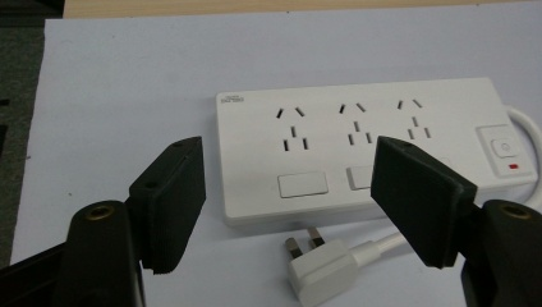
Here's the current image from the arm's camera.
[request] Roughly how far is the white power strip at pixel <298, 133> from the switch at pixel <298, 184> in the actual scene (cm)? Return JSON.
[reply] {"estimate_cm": 3.4}
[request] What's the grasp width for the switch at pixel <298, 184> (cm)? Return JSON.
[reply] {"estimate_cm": 1.2}
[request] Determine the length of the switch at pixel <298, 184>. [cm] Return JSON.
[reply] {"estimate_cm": 2.8}
